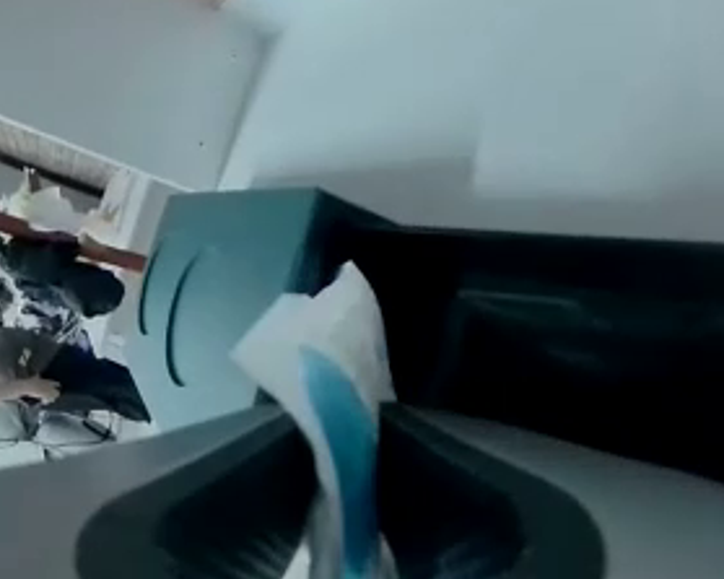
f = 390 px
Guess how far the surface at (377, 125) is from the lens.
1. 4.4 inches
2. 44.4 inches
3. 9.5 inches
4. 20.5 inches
3.
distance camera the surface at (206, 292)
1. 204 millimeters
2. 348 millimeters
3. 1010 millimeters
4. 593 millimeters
1.
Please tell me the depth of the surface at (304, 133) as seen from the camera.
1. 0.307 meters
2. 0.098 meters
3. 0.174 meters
1.
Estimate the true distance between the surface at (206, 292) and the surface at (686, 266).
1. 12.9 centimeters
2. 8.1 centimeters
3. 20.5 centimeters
3.
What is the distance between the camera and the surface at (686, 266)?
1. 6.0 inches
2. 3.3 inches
2.
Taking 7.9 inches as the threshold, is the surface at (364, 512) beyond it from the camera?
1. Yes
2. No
2.
